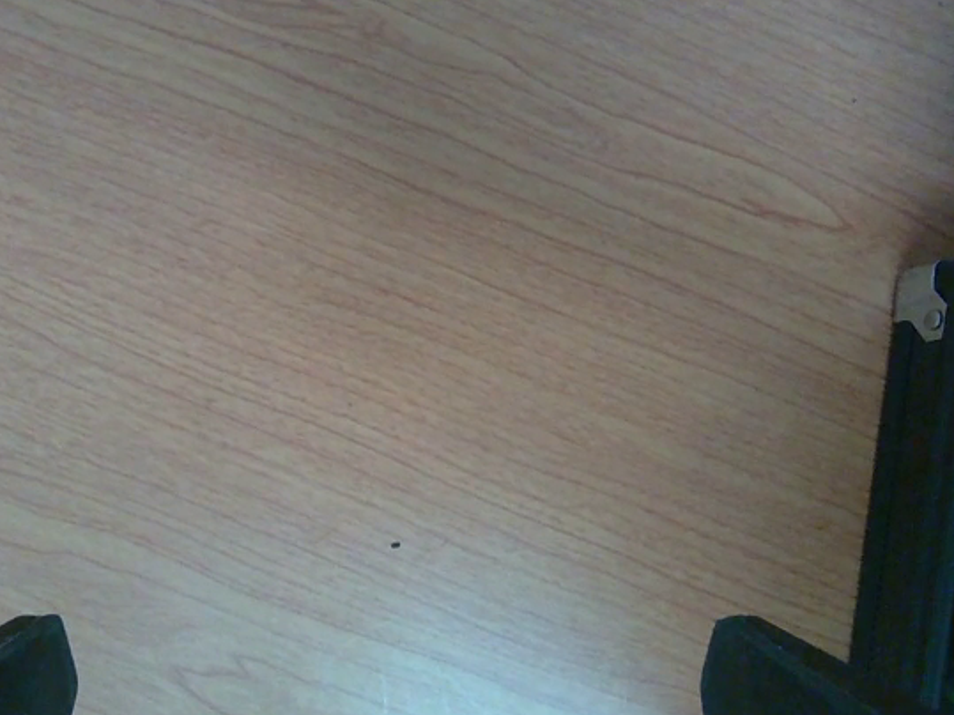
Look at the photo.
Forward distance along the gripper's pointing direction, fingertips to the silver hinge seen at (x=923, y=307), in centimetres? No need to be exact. 11 centimetres
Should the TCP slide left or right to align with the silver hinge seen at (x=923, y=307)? Right
